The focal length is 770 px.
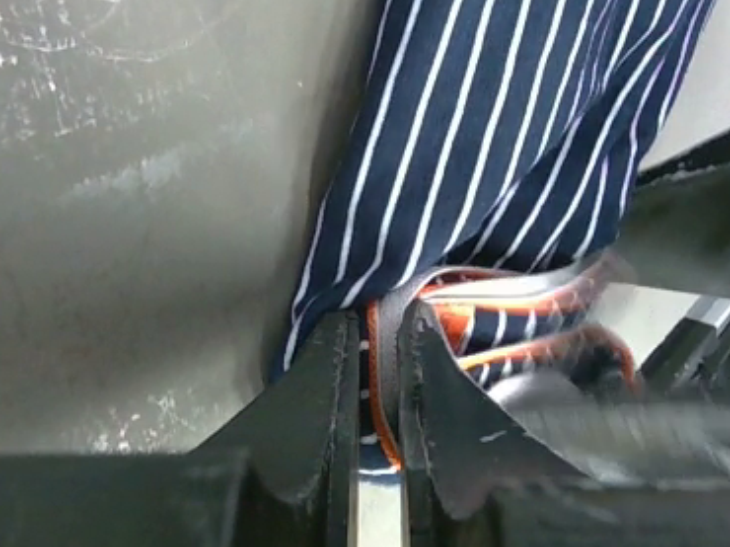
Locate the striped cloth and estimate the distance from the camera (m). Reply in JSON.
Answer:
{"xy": [561, 42], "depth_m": 0.152}

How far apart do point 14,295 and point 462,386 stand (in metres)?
0.061

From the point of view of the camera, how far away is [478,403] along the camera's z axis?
9.6 cm

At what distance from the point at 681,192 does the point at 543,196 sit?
0.037 meters

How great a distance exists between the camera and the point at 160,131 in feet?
0.366

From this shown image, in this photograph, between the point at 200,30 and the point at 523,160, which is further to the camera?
the point at 523,160

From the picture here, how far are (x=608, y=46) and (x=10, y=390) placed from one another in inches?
5.36

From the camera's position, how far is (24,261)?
0.103 metres

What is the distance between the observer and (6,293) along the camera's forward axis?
10.3 centimetres

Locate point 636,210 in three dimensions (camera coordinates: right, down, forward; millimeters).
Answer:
(64, -15, 179)

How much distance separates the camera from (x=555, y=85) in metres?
0.154

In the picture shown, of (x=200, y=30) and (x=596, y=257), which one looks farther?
(x=596, y=257)

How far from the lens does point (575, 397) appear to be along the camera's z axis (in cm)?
16.5

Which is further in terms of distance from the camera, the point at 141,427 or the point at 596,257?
the point at 596,257

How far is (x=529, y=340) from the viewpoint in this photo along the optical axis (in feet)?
0.537

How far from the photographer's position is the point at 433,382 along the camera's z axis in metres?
0.104

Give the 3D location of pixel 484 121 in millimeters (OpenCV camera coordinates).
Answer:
(23, -30, 148)
